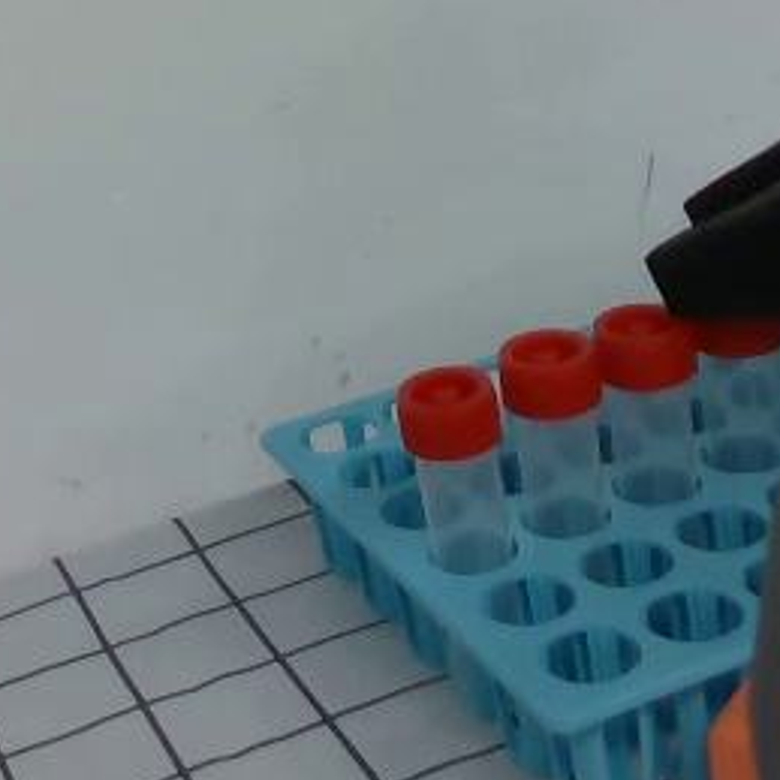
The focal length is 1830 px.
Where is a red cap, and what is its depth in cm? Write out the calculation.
Position in the image: (447, 408)
Edges: (399, 414), (498, 414)
Apparent size = 498 - 399 = 99 px
True size: about 2.7 cm
Distance from the camera = focal length * true size / apparent size = 1830 * 2.7 / 99 = 49.9 cm
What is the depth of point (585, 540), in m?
0.52
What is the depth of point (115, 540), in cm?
66.7
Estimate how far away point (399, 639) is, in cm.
57.5
